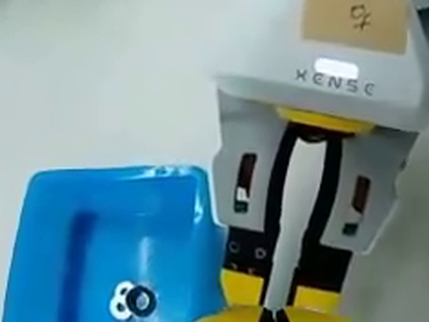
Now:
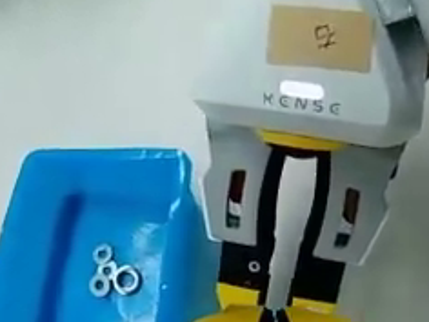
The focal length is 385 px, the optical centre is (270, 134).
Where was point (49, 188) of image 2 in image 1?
[58, 208]
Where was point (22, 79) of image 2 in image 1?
[18, 89]
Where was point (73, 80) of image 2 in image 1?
[72, 90]
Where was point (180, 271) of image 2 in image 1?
[204, 292]
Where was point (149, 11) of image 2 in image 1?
[147, 13]
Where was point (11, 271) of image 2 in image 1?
[25, 300]
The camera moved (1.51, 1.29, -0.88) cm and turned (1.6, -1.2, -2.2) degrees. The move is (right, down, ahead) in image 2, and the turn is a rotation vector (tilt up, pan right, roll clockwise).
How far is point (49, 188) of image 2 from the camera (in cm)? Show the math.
In image 1: (58, 208)
Lens distortion: too large to triangulate
Depth by eye ≈ 23.9 cm
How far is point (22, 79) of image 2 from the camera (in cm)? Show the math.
In image 1: (18, 89)
Lens distortion: too large to triangulate
Depth by eye ≈ 35.1 cm
